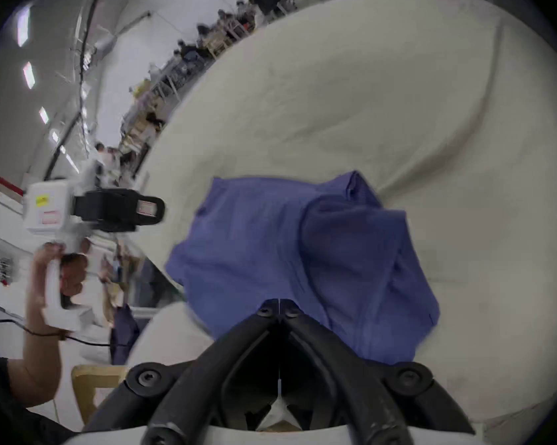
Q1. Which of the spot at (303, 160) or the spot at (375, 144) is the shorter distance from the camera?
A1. the spot at (375, 144)

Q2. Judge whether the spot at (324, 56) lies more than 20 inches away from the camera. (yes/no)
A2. no

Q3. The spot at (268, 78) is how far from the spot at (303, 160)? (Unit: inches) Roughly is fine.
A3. about 9 inches

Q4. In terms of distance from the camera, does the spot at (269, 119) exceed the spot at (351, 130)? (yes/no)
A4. yes

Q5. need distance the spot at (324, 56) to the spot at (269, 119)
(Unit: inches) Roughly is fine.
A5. about 6 inches

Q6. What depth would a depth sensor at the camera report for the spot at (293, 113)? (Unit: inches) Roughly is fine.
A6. about 9 inches

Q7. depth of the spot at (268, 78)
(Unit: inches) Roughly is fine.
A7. about 11 inches

